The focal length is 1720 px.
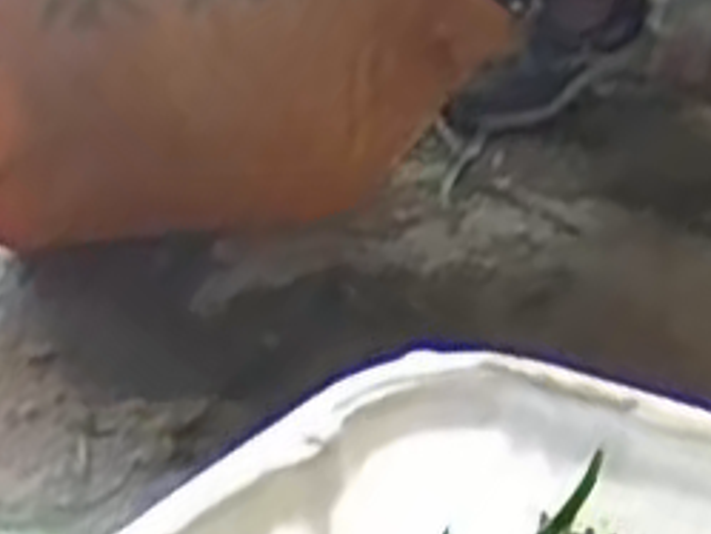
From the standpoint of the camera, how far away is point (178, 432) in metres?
1.322

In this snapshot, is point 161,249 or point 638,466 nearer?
point 638,466

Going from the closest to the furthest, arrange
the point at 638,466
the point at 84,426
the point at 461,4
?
the point at 638,466, the point at 84,426, the point at 461,4

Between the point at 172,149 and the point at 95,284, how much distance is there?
0.452 ft

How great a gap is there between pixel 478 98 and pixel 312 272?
0.312 metres

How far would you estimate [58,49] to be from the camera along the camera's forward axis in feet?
4.926

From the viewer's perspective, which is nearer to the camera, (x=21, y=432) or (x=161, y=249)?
(x=21, y=432)

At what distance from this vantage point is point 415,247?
1.530 m

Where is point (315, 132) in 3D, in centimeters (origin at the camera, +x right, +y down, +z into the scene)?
(-3.6, -11.9, 153.1)

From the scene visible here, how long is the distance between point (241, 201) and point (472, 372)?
873mm

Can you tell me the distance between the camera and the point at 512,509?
0.722 meters

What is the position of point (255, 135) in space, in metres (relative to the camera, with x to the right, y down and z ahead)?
(-0.089, -0.117, 1.531)

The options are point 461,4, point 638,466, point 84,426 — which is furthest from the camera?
point 461,4

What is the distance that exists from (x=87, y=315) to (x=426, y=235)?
310 mm

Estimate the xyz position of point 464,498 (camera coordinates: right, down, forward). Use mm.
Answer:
(46, 97, 725)

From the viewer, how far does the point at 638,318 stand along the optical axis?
4.690 feet

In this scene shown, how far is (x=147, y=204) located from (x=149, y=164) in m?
0.039

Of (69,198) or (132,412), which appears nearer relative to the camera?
(132,412)

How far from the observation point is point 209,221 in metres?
1.568

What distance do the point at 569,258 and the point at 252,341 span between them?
27.8 cm

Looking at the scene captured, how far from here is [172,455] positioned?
130.2 cm

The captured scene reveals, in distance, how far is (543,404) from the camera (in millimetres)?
697

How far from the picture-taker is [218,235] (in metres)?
1.540
